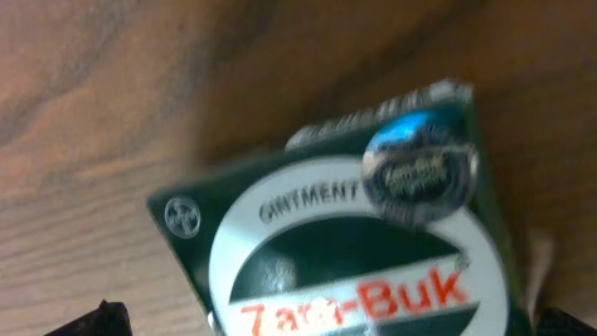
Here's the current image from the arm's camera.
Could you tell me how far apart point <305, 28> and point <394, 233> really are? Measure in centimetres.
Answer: 4.6
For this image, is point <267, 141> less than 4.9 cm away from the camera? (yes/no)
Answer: No.
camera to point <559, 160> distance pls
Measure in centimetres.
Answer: 7.8
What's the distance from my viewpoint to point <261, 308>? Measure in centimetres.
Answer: 7.9
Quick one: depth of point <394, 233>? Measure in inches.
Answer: 2.6
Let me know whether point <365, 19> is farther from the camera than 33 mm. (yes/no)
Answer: Yes.
